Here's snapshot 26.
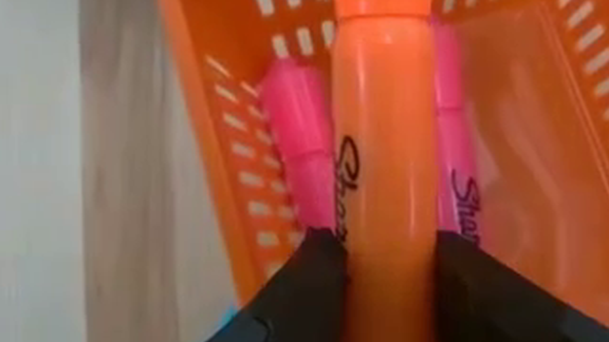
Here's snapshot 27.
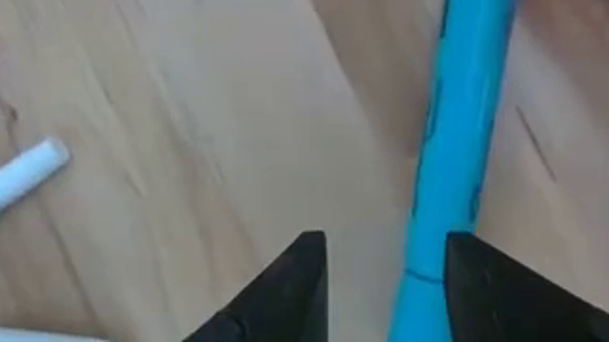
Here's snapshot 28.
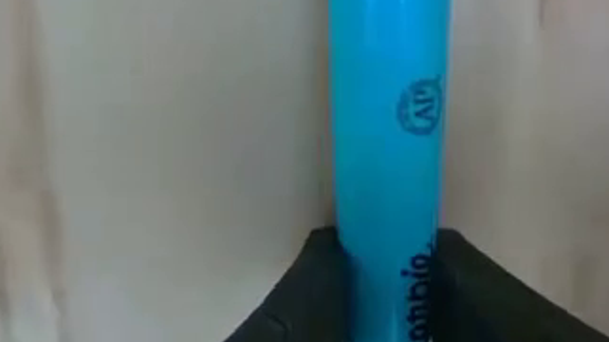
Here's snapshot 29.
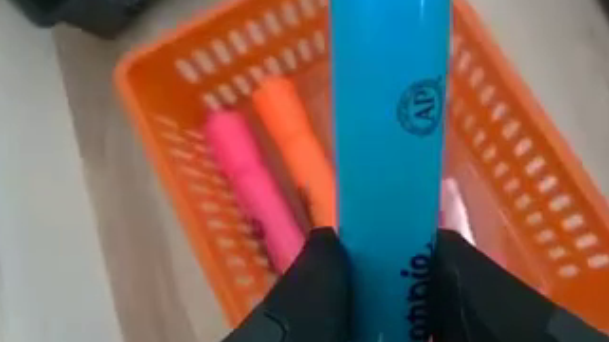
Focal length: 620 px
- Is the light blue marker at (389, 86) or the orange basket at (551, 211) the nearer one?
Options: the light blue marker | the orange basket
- the light blue marker
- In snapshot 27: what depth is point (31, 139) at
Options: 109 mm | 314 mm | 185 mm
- 185 mm
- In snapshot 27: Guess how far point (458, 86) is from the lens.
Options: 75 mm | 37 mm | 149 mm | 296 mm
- 149 mm
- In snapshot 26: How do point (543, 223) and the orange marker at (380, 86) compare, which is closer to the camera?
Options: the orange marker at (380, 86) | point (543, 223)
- the orange marker at (380, 86)
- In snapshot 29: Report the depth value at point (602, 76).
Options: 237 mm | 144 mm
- 237 mm
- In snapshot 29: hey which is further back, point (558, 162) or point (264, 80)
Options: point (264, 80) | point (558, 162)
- point (264, 80)
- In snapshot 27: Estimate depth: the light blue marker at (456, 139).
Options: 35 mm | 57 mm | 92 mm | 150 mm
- 150 mm
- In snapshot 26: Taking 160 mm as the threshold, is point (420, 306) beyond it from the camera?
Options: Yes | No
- No
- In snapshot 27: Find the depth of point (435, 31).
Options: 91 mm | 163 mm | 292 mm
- 163 mm
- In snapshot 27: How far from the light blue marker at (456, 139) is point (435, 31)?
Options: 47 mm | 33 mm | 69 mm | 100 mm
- 33 mm
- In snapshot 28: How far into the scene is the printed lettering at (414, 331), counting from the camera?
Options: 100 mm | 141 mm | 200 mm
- 100 mm
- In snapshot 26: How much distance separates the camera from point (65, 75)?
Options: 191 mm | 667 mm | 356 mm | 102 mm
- 191 mm
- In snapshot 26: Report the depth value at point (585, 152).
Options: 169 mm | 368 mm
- 169 mm
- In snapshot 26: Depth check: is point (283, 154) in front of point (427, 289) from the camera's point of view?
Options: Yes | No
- No
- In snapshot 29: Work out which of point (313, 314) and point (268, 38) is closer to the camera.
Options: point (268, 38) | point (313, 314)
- point (313, 314)
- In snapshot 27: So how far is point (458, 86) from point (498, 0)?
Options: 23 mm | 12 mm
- 23 mm
